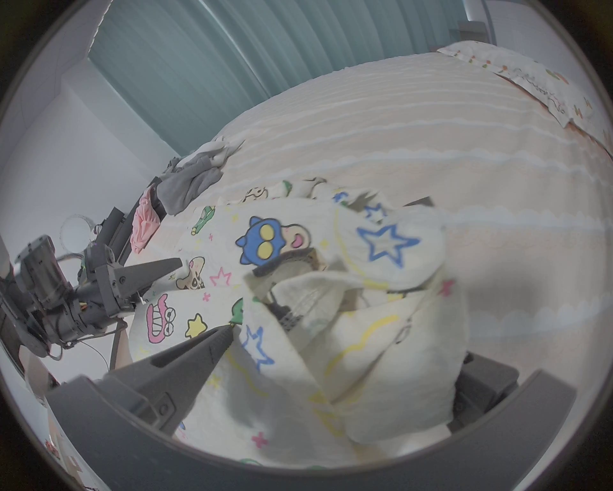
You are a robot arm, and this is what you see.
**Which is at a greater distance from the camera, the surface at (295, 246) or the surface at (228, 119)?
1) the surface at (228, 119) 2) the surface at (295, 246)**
1

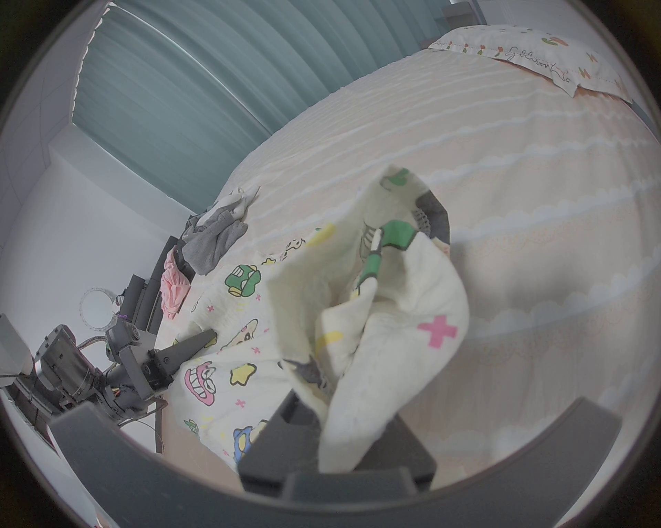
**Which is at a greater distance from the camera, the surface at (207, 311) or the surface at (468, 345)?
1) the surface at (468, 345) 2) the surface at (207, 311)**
2

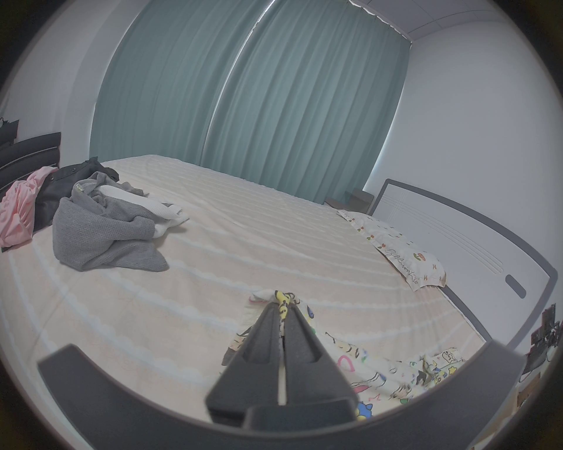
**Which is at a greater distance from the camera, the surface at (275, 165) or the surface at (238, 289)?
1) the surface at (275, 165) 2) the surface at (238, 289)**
1

